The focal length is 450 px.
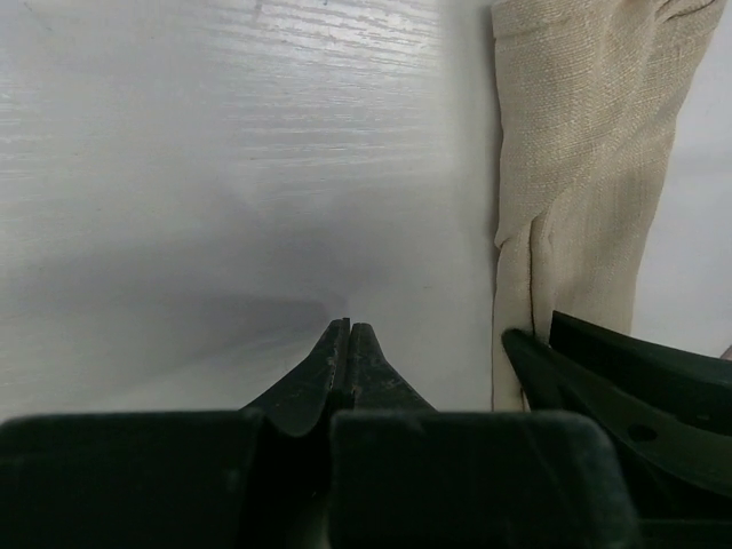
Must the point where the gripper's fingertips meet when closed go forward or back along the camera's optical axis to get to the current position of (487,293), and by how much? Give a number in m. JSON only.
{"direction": "forward", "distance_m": 0.049}

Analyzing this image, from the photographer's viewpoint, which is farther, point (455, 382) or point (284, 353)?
point (455, 382)

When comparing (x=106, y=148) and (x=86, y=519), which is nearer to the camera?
(x=86, y=519)

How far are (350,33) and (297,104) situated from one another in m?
0.025

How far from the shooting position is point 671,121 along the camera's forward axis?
0.627 feet

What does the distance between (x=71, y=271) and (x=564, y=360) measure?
0.556ft

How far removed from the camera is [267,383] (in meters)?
0.162

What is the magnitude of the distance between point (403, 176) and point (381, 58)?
0.038 meters

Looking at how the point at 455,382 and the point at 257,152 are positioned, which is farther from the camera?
the point at 455,382

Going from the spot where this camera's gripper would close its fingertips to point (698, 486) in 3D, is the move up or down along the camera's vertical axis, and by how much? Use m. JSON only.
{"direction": "down", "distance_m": 0.035}

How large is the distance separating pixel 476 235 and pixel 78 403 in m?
0.149

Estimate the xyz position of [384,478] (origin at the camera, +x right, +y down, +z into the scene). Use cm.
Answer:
(0.1, 1.4, 3.1)

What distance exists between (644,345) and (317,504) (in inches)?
6.26

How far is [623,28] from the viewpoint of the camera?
15.6cm

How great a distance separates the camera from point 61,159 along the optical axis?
0.346 feet

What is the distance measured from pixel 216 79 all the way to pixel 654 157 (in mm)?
184

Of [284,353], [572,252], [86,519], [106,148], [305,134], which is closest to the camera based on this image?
[86,519]

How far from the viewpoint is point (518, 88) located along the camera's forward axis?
14.9 cm

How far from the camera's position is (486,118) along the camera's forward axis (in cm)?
16.0

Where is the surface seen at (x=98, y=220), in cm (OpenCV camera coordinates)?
(-7.0, -1.6, 11.5)

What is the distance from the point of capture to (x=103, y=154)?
0.359ft

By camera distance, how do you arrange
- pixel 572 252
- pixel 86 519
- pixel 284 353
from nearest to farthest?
pixel 86 519 < pixel 284 353 < pixel 572 252

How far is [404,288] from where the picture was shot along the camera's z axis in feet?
0.572

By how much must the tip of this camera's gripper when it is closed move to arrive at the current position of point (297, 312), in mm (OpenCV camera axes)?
(-19, -5, 6)

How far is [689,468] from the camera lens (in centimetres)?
11.6

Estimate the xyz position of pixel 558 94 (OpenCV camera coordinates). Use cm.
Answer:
(6.3, -6.3, 14.9)

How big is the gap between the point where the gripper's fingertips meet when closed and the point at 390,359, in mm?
43
